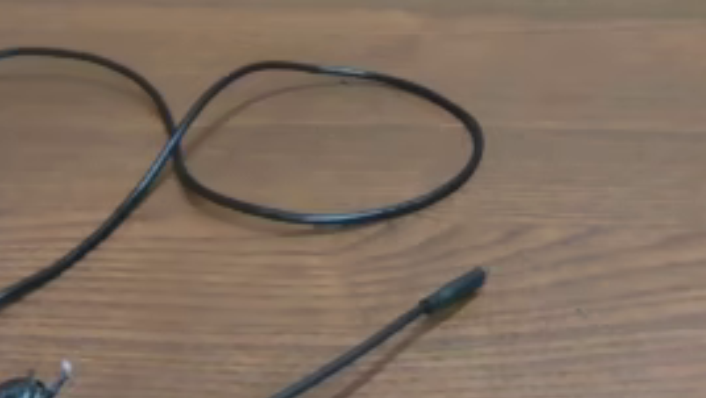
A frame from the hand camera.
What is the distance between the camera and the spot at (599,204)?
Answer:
40.8cm.
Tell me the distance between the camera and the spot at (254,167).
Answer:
45.6cm.
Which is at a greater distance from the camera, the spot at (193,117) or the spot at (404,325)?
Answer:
The spot at (193,117).
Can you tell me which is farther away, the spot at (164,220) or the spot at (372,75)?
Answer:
The spot at (372,75).
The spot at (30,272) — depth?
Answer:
39.9cm.
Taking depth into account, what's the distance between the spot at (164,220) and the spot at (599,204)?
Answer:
20.7cm.
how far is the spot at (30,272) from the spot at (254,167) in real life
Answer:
11.6cm.
